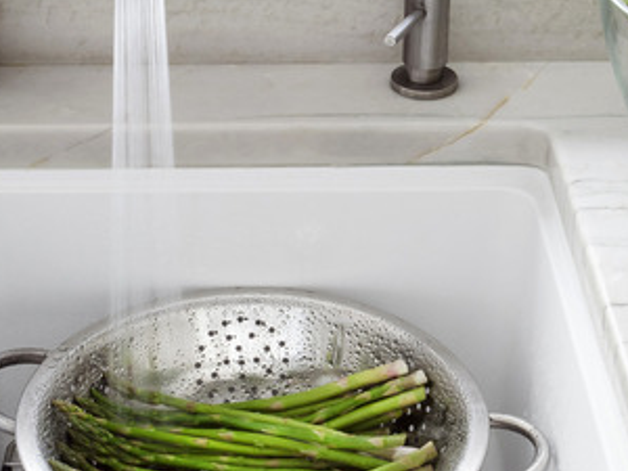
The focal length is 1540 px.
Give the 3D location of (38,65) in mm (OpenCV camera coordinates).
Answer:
(-212, -130, 1172)

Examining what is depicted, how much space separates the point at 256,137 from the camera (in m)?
1.10

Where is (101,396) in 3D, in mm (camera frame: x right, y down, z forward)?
(-139, 105, 1009)

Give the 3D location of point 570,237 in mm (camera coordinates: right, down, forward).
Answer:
(169, 1, 1019)

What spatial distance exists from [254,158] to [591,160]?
239 millimetres

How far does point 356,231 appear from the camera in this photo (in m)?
1.10

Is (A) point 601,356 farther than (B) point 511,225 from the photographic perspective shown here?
No

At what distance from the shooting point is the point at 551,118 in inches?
43.7

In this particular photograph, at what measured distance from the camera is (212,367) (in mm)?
1069

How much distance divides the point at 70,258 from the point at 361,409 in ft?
0.79

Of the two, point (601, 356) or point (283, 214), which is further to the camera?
point (283, 214)

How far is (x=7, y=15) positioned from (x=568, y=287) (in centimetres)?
47

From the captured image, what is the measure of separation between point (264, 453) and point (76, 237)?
220mm

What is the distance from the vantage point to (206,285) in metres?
1.11

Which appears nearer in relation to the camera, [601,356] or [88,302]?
[601,356]

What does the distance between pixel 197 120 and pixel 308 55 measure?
12 cm

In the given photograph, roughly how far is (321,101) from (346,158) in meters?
0.05

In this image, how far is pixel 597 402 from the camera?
88 cm

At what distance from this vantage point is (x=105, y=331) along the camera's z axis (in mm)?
1039

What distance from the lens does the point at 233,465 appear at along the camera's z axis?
967 mm

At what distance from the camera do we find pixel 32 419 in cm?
96
